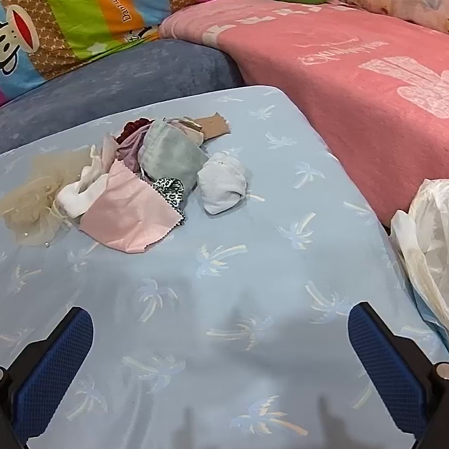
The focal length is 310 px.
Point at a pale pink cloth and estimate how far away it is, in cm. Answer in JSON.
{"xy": [130, 216], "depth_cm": 34.3}
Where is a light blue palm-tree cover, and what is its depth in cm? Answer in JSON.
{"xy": [220, 411], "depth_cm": 21.9}
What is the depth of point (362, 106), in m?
0.475
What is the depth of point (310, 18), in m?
0.805
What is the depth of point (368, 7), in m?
0.934
